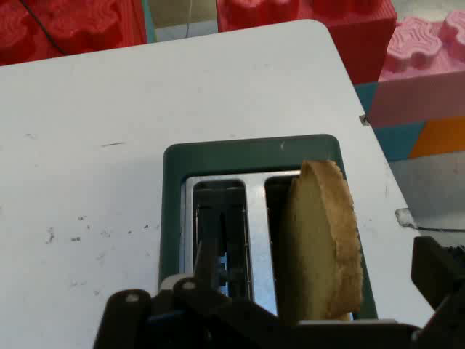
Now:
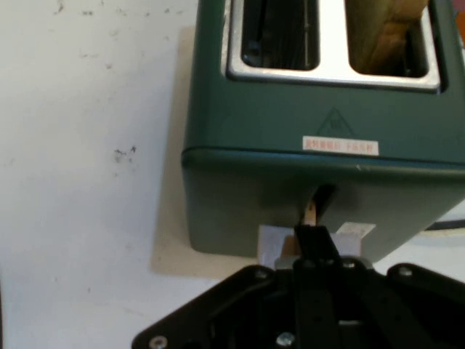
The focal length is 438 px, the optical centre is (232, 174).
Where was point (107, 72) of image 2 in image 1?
[96, 299]
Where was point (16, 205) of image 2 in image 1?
out of view
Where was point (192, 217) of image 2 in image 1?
out of view
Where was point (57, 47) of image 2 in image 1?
[48, 279]
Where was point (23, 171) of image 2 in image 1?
out of view
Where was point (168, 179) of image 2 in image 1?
out of view
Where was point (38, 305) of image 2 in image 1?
out of view
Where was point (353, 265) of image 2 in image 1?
on the gripper
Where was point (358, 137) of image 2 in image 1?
out of view
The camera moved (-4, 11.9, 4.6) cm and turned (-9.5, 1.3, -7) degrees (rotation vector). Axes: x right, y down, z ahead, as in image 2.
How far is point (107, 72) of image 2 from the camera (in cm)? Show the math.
Same point in image 1: (96, 299)
Lens distortion: small
Without the rotation = (96, 299) rotated by (9.5, -1.3, 7) degrees = (80, 207)
Disparity in y = 207 - 72 = 135 px
Pixels from centre = 207 - 174 = 33 px
Depth = (focal length × move down - pixels from centre × move ahead) / disparity = (438 × 11.9 - 33 × 4.6) / 135 = (5212.2 - 151.8) / 135 = 5060.4 / 135 = 37.5 cm
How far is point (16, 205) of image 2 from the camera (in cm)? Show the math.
Same point in image 1: out of view, so can't triangulate
Depth by eye ≈ 32.8 cm
